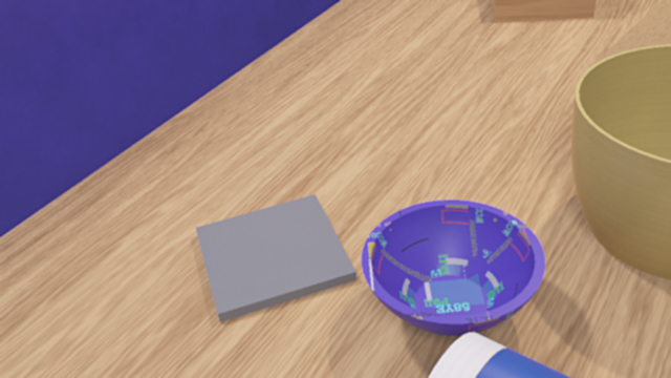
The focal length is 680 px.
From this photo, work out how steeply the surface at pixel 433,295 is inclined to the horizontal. 0°
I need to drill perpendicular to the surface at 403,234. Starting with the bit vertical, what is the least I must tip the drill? 62°
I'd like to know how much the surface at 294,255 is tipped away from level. 0°
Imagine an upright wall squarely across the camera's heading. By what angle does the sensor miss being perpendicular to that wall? 53°
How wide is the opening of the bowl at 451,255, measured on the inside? 3.3 inches
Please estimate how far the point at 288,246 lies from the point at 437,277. 3.7 inches
